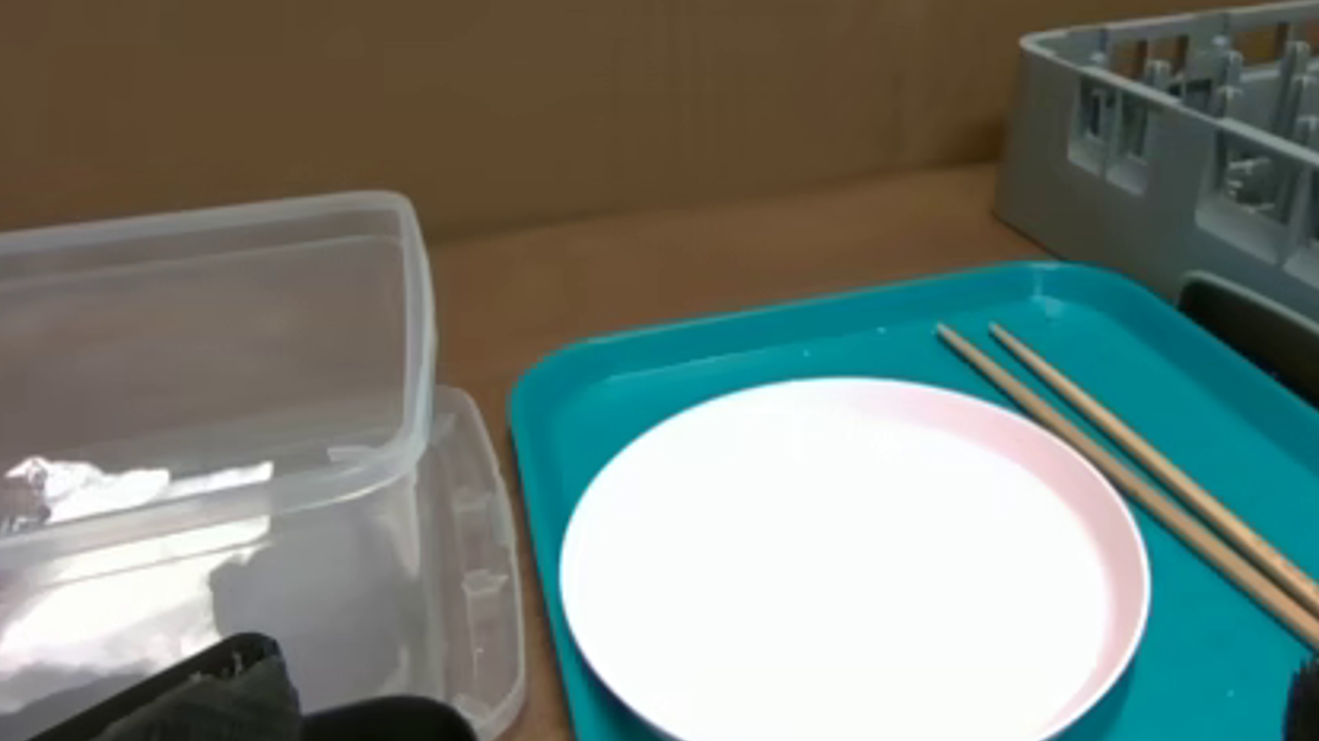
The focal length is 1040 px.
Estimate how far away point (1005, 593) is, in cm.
33.7
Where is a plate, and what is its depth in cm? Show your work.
Pixel: (859, 577)
Edge pixels: (560, 588), (1148, 588)
Apparent size = 1148 - 560 = 588 px
Actual size: about 18.2 cm
Depth = focal length * actual size / apparent size = 1040 * 18.2 / 588 = 32.2 cm
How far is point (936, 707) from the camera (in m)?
0.297
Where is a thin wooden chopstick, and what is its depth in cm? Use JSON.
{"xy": [1218, 516], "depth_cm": 36.6}
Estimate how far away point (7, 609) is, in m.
0.257
